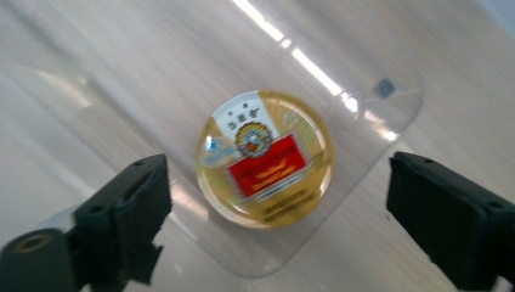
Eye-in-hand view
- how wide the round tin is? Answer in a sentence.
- It measures about 6.9 cm.
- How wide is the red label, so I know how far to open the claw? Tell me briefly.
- Approximately 1.5 cm.
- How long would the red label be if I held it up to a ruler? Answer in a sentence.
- I make the red label about 3.6 cm.
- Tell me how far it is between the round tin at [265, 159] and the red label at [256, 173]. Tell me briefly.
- 0.8 cm
